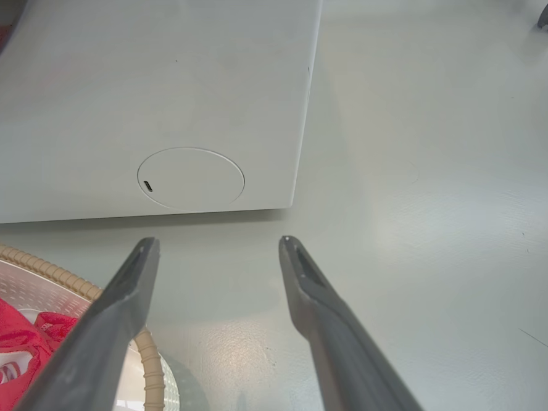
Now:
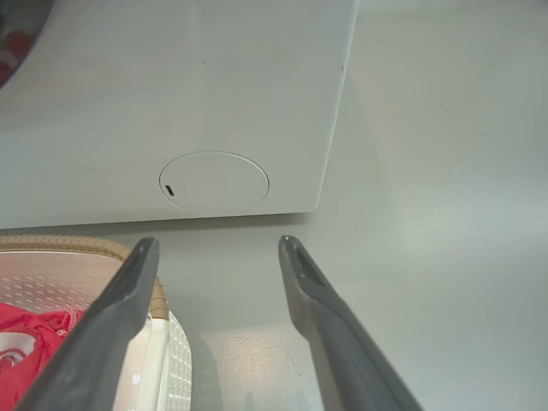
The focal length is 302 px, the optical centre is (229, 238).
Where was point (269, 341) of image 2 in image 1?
[246, 333]
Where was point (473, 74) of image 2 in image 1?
[444, 79]
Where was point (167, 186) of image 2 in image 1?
[145, 182]
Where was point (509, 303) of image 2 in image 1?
[472, 294]
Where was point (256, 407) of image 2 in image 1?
[231, 396]
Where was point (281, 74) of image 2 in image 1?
[251, 74]
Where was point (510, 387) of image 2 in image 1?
[471, 373]
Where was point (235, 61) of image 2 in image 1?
[207, 60]
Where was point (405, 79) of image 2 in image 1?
[380, 82]
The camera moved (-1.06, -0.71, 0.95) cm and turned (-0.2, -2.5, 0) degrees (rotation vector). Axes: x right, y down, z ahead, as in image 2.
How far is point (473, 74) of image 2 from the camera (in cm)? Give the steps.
In image 1: (444, 79)
Lens distortion: too large to triangulate
Estimated depth ≈ 49.3 cm
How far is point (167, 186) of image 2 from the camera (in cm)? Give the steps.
In image 1: (145, 182)
Lens distortion: small
Without the rotation = (145, 182) rotated by (0.2, 2.5, 0) degrees = (159, 182)
Disparity in x = 159 - 167 = -8 px, too small to triangulate
Estimated depth ≈ 32.6 cm
